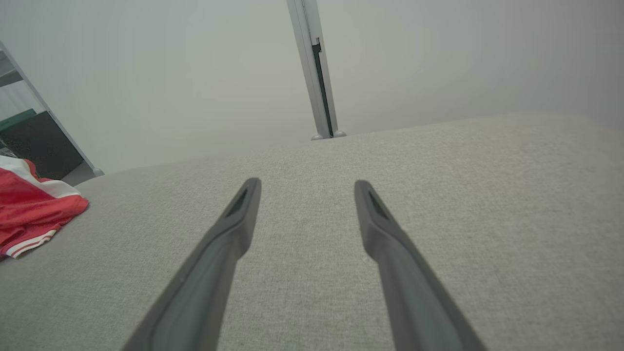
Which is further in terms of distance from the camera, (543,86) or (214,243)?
(543,86)

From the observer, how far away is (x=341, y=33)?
55.9 cm

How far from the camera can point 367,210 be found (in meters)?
0.09

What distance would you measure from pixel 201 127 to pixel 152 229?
0.54m

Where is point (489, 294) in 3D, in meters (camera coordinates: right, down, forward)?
(0.122, 0.083, 0.156)

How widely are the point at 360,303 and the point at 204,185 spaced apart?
0.28m

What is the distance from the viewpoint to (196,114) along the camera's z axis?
737 millimetres

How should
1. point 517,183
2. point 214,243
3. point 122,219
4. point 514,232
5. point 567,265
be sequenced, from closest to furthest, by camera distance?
point 214,243 < point 567,265 < point 514,232 < point 517,183 < point 122,219

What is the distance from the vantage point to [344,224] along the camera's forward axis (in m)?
0.23

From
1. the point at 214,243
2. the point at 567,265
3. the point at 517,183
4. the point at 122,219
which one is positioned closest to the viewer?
the point at 214,243

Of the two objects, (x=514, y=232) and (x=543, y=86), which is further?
(x=543, y=86)

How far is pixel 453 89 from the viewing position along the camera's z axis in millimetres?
589

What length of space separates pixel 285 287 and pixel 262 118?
1.943ft

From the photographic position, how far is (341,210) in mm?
248

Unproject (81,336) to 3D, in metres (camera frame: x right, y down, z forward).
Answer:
(-0.204, 0.146, 0.196)

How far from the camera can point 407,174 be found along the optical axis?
27.5 cm

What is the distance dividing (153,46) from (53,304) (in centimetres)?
65.4

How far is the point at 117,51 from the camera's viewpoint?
2.169 feet

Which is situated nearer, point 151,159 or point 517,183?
point 517,183

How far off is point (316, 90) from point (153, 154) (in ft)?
2.14

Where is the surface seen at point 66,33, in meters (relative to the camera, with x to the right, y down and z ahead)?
(-0.712, -0.406, 0.649)

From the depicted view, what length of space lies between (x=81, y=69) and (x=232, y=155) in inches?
27.05

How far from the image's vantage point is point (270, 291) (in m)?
0.19
